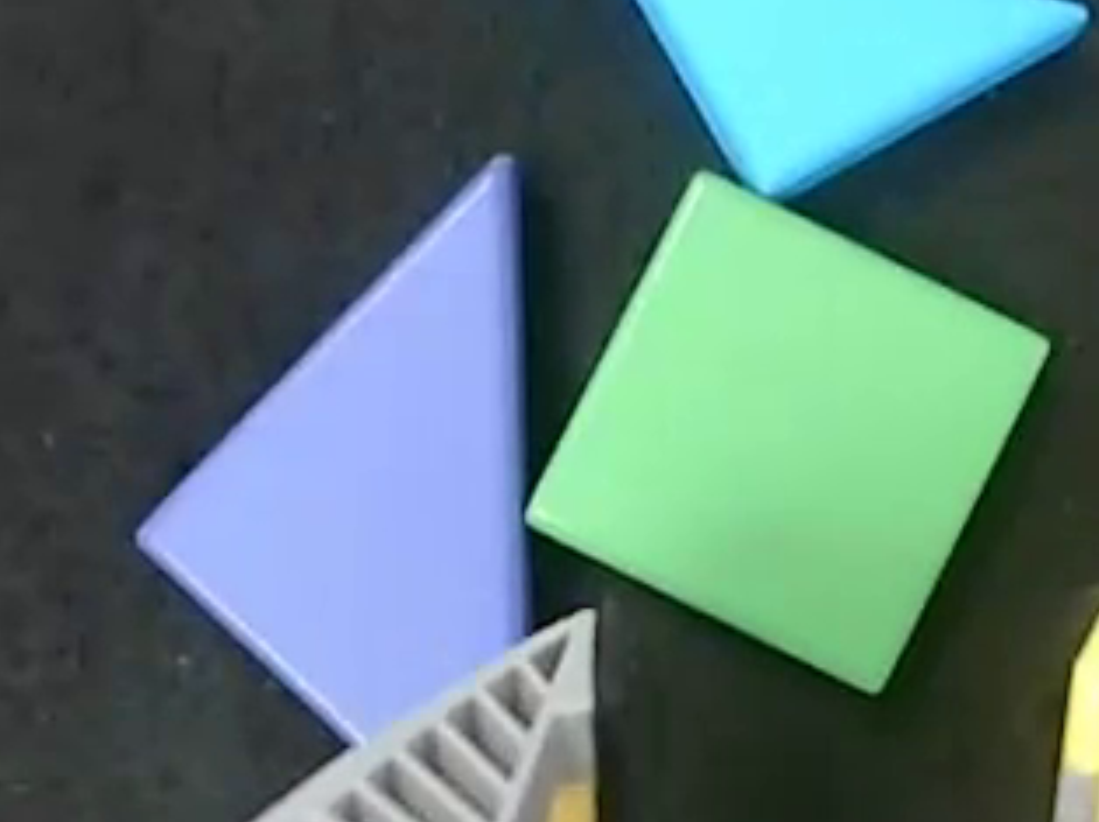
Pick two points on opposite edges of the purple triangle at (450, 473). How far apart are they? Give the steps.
Real size ≈ 2.5 cm
Edges: (316, 344), (527, 548)
Size in the image = √((527 - 316)² + (548 - 344)²) = 293 px
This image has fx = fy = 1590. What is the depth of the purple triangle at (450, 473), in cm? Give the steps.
Depth = focal length · real size / size in the image = 1590 · 2.5 / 293 = 13.6 cm
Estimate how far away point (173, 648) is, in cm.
14.6
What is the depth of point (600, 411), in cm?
13.7
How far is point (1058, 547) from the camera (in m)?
0.15
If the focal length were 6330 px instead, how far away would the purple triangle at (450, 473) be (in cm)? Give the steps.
Depth = focal length · real size / size in the image = 6330 · 2.5 / 293 = 54.0 cm
